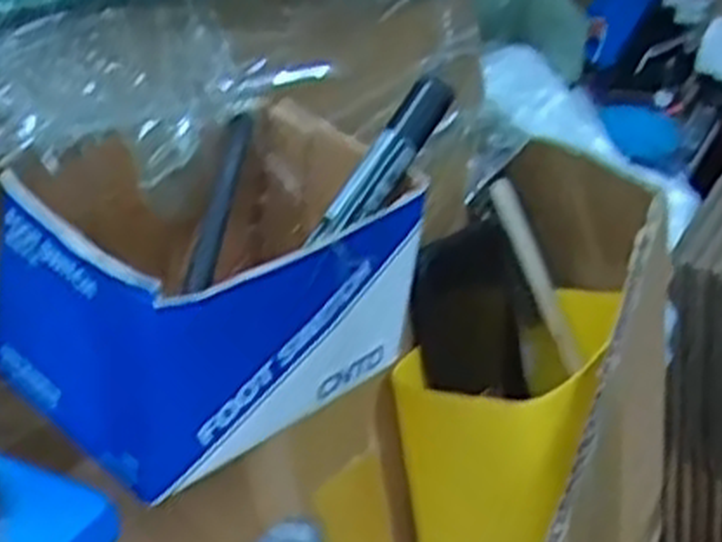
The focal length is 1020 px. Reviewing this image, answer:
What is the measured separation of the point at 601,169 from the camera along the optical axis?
1.825 feet

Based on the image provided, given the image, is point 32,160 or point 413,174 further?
point 413,174

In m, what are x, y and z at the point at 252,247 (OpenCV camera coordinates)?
(-0.043, -0.009, 0.407)

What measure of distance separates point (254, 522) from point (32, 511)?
182mm

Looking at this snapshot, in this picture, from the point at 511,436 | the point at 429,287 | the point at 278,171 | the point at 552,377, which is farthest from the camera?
the point at 552,377

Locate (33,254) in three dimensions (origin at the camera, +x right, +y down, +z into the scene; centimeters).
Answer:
(-9.4, -0.5, 29.6)

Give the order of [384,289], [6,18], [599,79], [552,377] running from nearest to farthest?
[6,18] < [384,289] < [552,377] < [599,79]

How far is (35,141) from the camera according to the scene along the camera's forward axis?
0.321 m

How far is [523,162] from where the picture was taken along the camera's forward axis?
59.6 cm

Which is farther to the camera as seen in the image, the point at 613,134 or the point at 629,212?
the point at 613,134

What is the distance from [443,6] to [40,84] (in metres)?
0.257

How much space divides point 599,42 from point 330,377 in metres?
0.940

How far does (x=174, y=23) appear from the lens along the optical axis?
0.364m

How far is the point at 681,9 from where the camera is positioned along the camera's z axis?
41.95 inches

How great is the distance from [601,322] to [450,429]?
0.495ft

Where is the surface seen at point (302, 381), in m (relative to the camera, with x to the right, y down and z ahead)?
(-0.019, 0.036, 0.332)

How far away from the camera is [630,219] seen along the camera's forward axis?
55.1cm

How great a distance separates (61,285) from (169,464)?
0.060 m

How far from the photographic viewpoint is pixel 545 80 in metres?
1.006

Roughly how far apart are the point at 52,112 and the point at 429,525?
0.955 ft

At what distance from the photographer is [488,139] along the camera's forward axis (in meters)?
0.577

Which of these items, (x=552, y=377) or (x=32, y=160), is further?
(x=552, y=377)

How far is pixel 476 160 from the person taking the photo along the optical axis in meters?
0.586
